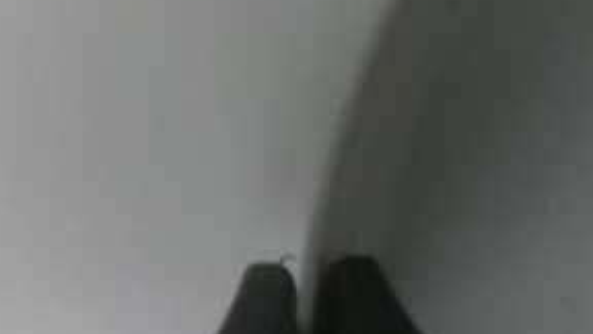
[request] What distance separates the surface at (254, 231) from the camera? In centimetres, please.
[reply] 13.0cm
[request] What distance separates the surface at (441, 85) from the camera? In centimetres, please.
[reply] 12.3cm
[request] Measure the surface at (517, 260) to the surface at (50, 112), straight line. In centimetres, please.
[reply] 6.8cm
